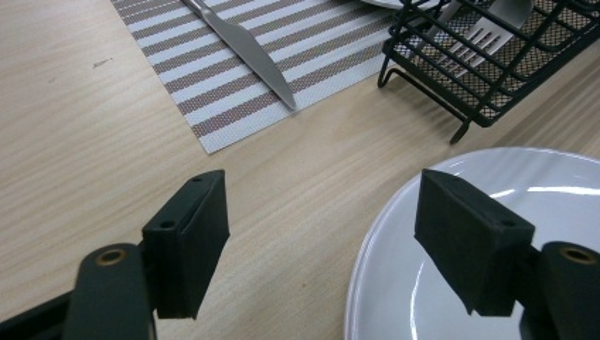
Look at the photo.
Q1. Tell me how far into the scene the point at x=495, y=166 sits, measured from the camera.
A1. ~16.1 centimetres.

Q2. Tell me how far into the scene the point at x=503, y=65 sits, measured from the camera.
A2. ~13.9 centimetres.

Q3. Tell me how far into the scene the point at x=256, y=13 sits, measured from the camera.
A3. ~25.8 centimetres.

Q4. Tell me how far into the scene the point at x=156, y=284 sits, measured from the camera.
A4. ~6.7 centimetres.

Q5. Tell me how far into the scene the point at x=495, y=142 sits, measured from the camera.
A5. ~19.6 centimetres.

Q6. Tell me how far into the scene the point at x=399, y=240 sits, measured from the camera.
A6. ~14.2 centimetres.

